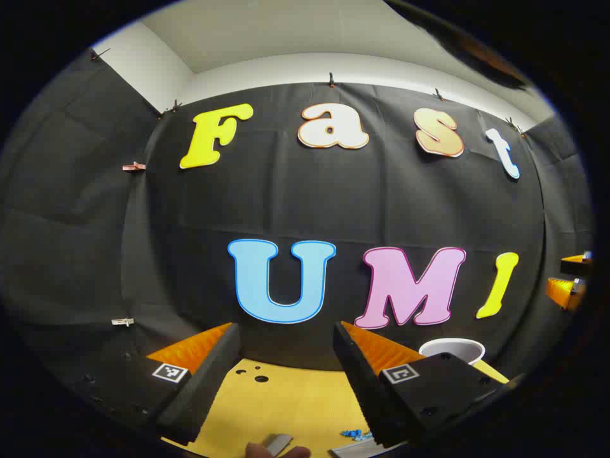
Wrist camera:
In camera coordinates, pixel (142, 179) has a depth of 672 mm.
The range from the camera to pixel (206, 373) is 66 mm.
Between pixel (413, 364) and pixel (321, 144), the object deeper in the scene is pixel (321, 144).
